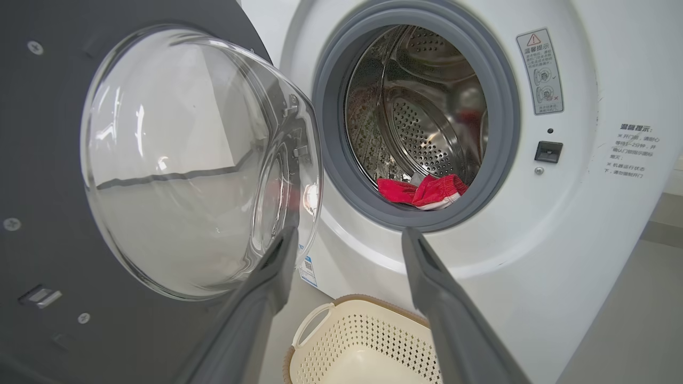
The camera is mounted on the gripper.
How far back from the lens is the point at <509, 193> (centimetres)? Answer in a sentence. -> The point at <509, 193> appears at a camera distance of 32.2 centimetres.
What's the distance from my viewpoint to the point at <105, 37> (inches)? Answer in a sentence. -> The point at <105, 37> lies at roughly 6.9 inches from the camera.
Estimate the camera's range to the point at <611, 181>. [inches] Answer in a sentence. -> Relative to the camera, the point at <611, 181> sits at a depth of 9.3 inches.
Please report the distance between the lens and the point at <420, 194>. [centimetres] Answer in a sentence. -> Seen from the camera, the point at <420, 194> lies at a depth of 47.8 centimetres.
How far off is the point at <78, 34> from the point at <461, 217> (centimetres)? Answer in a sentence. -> The direct distance between the point at <461, 217> and the point at <78, 34> works out to 42.5 centimetres.
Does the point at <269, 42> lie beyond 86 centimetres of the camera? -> no
